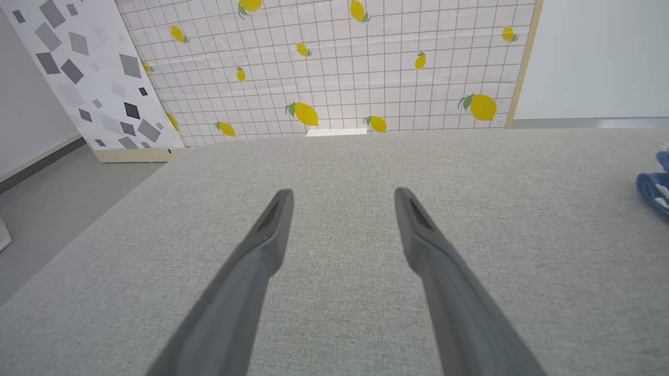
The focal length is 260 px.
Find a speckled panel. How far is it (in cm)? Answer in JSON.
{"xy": [89, 72], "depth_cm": 96.6}
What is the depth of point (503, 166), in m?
0.279
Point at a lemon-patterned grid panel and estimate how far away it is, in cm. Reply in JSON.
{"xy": [334, 62], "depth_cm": 80.1}
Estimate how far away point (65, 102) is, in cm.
107.8
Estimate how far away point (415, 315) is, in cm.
16.3
